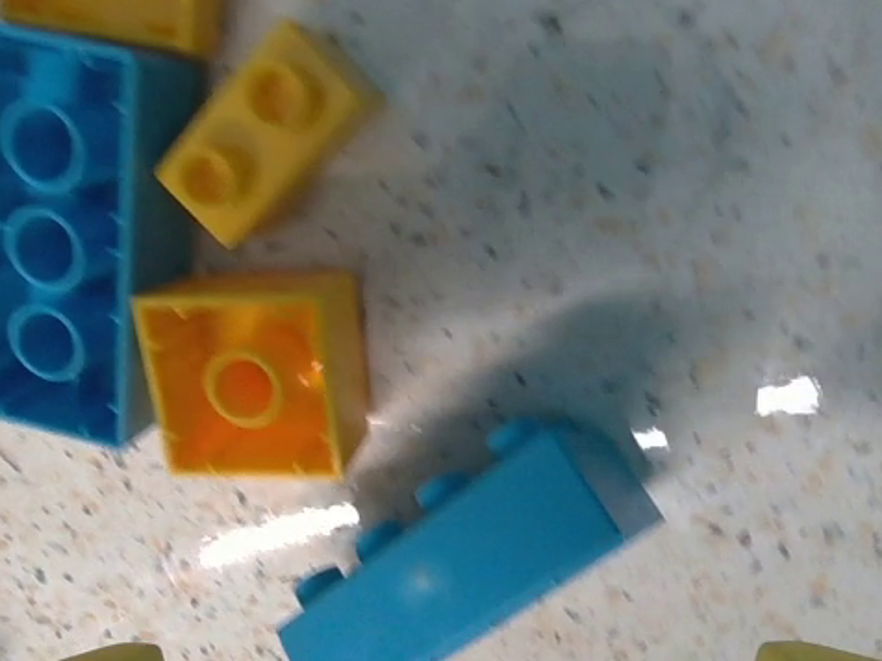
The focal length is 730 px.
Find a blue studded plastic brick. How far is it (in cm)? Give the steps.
Pixel: (56, 124)
Opposite edges: (43, 426), (68, 36)
Size in pixels = √((68 − 43)² + (426 − 36)²) = 391 px
True size ≈ 6.4 cm
Depth = focal length × true size ÷ size in pixels = 730 × 6.4 ÷ 391 = 11.9 cm
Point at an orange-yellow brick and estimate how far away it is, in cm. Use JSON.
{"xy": [151, 2], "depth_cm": 11.0}
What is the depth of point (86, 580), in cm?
16.8
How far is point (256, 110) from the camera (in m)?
0.10
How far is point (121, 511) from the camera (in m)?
0.16
